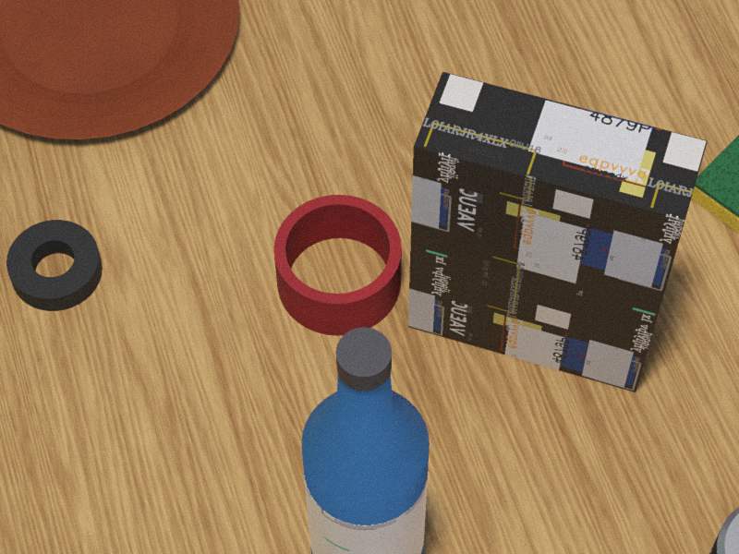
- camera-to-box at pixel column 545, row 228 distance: 1.10 m
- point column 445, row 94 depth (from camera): 1.09 m
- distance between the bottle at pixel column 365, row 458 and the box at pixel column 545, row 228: 0.21 m
